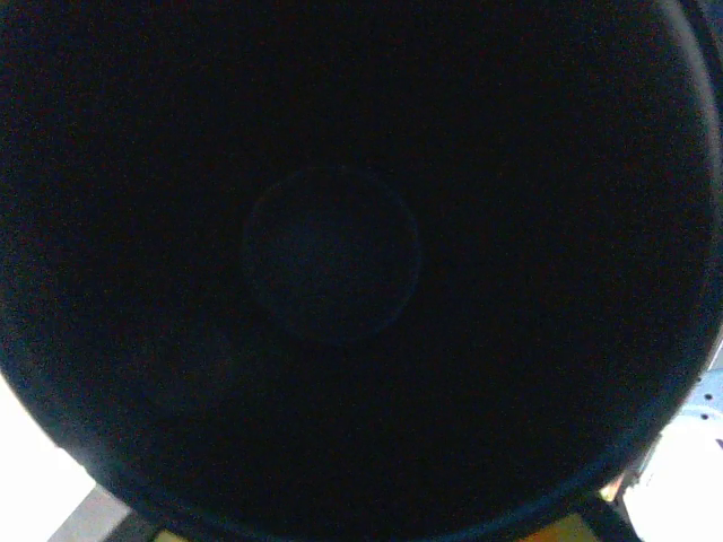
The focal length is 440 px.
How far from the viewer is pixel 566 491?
0.056m

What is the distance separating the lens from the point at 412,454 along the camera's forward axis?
0.073 metres

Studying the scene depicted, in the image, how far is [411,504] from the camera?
0.062 meters

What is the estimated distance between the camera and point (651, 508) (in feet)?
2.582

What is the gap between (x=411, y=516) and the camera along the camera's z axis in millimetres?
59

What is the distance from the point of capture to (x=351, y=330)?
116mm

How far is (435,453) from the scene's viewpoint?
0.072 m
